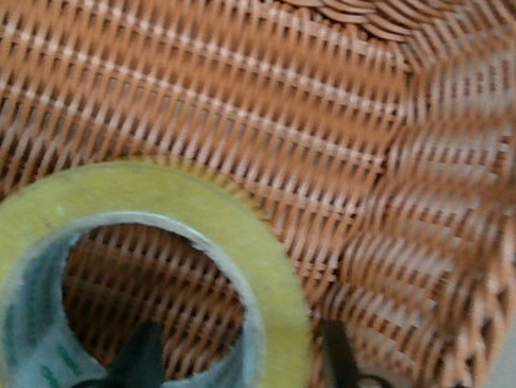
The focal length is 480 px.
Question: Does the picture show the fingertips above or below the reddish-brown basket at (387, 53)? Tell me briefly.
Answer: In the picture, the fingertips are below the reddish-brown basket at (387, 53).

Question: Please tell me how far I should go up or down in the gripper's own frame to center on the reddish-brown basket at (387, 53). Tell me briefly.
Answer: You need 0.103 m up.

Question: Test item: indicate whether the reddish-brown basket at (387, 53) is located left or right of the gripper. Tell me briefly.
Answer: Hmm, right.

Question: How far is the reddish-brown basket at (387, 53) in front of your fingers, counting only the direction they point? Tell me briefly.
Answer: About 0.032 m.

